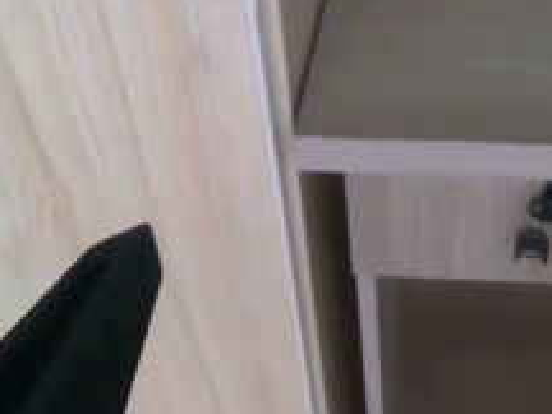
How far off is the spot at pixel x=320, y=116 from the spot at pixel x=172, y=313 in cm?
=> 20.9 centimetres.
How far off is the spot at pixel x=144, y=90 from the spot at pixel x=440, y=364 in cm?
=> 65.6 centimetres.
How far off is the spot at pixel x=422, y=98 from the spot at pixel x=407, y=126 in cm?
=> 3.2 centimetres.
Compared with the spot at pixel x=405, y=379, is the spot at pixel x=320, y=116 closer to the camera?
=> Yep.
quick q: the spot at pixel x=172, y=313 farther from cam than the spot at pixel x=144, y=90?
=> Yep.
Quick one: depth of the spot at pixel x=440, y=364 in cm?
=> 104.2 centimetres.
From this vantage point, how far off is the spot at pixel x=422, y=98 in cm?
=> 54.5 centimetres.
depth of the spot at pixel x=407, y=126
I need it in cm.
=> 52.5 centimetres.
